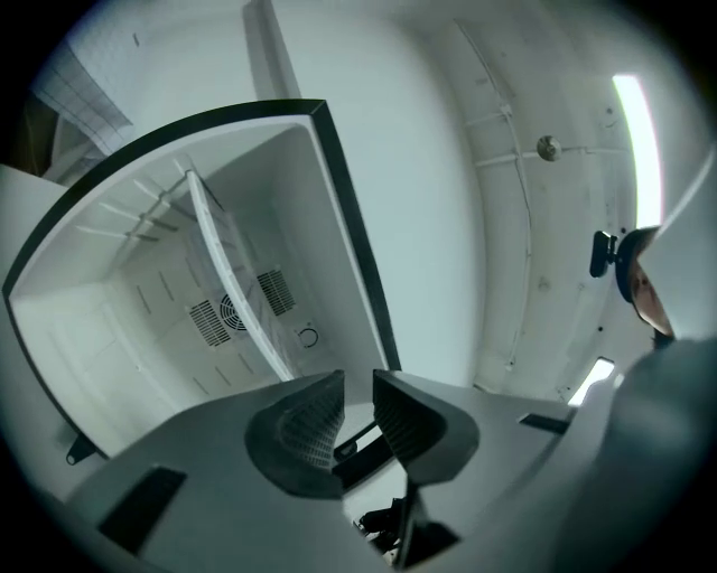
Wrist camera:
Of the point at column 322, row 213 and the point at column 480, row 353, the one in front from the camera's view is the point at column 322, row 213.
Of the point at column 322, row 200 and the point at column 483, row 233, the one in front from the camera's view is the point at column 322, row 200.
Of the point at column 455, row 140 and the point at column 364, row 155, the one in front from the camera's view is the point at column 364, row 155.
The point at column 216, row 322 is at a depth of 27.3 cm.
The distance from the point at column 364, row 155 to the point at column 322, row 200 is 85.1 cm.
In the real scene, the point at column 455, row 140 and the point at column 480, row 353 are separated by 276.9 cm, point to point.
